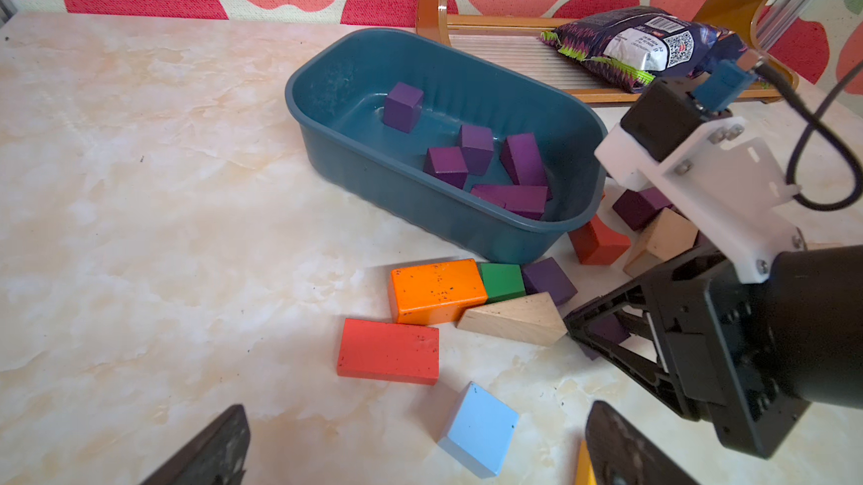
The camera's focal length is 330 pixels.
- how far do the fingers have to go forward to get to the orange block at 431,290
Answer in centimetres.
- That'd be 10.9 centimetres.
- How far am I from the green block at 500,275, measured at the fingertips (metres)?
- Estimated at 0.156 metres.
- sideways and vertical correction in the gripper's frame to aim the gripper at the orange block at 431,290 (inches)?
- Go 0.4 inches right and 1.5 inches down.
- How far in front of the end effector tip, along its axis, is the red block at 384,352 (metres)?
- 0.084 metres.
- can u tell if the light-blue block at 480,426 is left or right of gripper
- For the light-blue block at 480,426, it's right.
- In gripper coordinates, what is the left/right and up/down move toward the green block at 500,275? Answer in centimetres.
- It's 6.2 centimetres right and 4.7 centimetres down in the gripper's frame.
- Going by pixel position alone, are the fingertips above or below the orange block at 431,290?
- In the image, the fingertips are below the orange block at 431,290.
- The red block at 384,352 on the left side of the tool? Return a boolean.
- true
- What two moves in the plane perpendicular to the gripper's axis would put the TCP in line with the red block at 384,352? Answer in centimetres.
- The in-plane displacement from the gripper axis to the red block at 384,352 amounts to 1.7 centimetres left and 6.3 centimetres down.
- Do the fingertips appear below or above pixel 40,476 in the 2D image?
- In the 2D image, the fingertips are above pixel 40,476.
